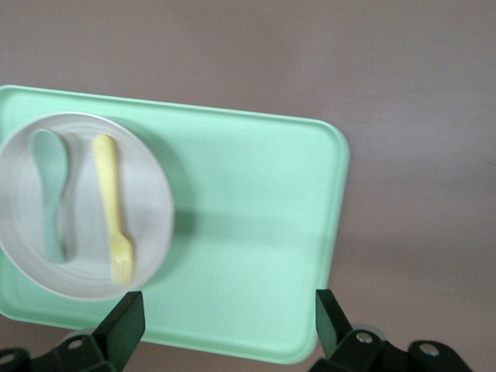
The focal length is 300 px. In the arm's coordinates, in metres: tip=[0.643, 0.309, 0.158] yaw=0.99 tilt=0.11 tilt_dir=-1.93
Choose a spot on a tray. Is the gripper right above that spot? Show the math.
Tray: pixel (249, 233)
Where the gripper would land: (253, 223)
Gap right in the picture ≈ -0.005 m
Gap up in the picture ≈ -0.011 m
Picture right, in the arm's axes = (cos(yaw), sin(yaw)) = (cos(0.99), sin(0.99)) = (0.549, 0.836)
Picture up, in the arm's axes = (-sin(yaw), cos(yaw)) = (-0.836, 0.549)
Move = gap right × picture right + gap up × picture up = -0.005 × (0.549, 0.836) + (-0.011) × (-0.836, 0.549) = (0.006, -0.010) m
New position = tip + move = (0.643, 0.309) + (0.006, -0.010) = (0.649, 0.299) m
Length of the move = √(0.006² + (-0.010)²) = 0.012 m
Lined up (within 0.02 m)? 0.012 < 0.02, so yes
